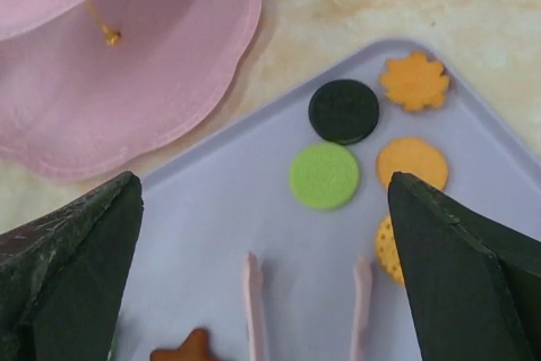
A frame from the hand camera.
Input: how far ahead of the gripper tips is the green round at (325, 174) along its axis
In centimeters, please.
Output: 8.9 cm ahead.
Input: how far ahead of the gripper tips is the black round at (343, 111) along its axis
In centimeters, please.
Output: 12.9 cm ahead.
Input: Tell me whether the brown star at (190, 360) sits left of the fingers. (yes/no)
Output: Yes.
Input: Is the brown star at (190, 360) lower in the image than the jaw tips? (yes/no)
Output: Yes.
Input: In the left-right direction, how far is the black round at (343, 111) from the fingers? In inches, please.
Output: That's 1.8 in to the right.
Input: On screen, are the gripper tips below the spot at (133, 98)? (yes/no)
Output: Yes.
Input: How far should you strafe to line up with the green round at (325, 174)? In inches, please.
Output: It comes to 1.3 in to the right.
